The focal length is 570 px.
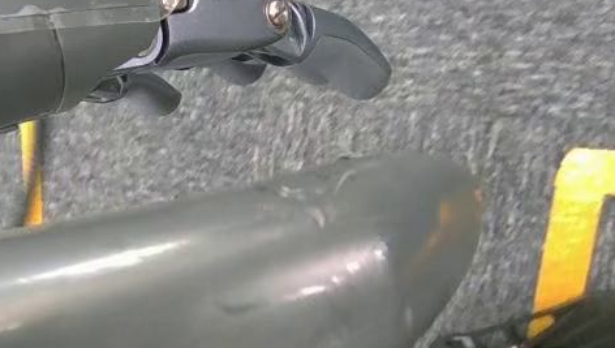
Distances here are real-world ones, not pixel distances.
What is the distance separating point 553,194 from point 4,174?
2.343 feet

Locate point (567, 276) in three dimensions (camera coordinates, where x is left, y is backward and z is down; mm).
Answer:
(-241, -551, 97)

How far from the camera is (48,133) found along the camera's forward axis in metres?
0.76

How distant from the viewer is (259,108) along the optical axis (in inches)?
25.62

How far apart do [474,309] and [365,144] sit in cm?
20.1

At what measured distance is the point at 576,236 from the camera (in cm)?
54.8

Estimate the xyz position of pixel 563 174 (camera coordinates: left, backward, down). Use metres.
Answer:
(-0.234, -0.551, 0.001)

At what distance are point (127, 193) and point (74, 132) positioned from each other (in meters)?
0.12

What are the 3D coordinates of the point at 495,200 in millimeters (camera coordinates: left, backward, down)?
(-181, -571, 27)

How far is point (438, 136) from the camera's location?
58.7 centimetres

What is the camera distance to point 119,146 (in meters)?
0.72

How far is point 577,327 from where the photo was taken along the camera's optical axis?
52.3 centimetres

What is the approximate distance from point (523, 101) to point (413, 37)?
122 mm

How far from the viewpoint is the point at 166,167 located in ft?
2.28

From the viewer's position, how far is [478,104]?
0.57 m

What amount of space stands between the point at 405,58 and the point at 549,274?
0.825 feet

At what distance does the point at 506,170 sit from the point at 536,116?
0.181 ft

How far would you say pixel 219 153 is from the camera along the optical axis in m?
0.67
